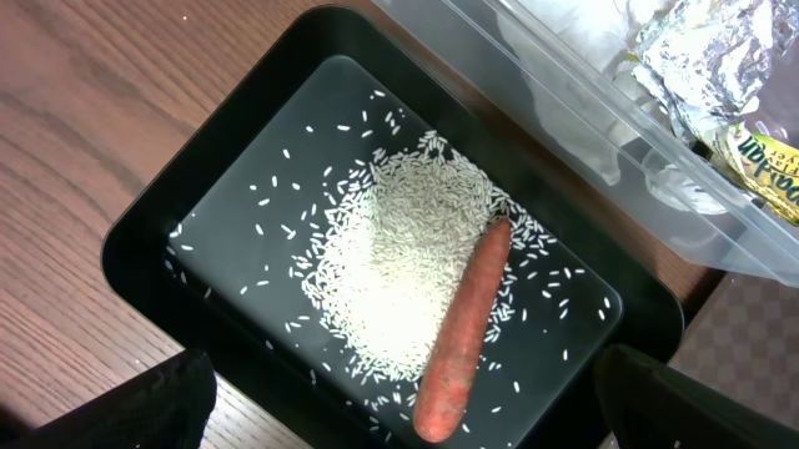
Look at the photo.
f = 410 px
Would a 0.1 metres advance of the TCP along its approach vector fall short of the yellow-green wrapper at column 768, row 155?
yes
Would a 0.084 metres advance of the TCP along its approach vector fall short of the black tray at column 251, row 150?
yes
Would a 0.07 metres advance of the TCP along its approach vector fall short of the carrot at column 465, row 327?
yes
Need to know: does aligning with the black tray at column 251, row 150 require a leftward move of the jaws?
yes
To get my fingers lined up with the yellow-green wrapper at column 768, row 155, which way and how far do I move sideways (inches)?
7.4 inches right
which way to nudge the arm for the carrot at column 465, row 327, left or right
right
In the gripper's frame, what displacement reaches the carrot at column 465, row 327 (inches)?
1.4 inches right, 3.1 inches down, 4.2 inches forward
